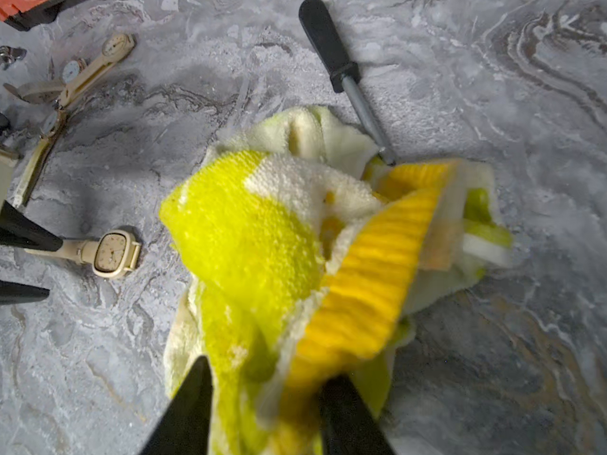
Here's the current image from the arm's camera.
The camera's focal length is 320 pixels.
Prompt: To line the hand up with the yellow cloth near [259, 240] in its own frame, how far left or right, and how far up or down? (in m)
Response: It's 0.004m to the left and 0.022m up.

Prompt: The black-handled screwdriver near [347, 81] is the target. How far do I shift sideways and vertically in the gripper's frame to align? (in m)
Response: It's 0.050m to the right and 0.056m up.

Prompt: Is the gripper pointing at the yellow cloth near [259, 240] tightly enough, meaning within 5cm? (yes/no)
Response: Yes.

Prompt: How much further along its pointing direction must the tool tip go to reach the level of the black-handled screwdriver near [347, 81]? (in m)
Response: Around 0.149m to go.

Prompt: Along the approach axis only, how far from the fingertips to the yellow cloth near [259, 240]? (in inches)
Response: About 1.3in along the axis.

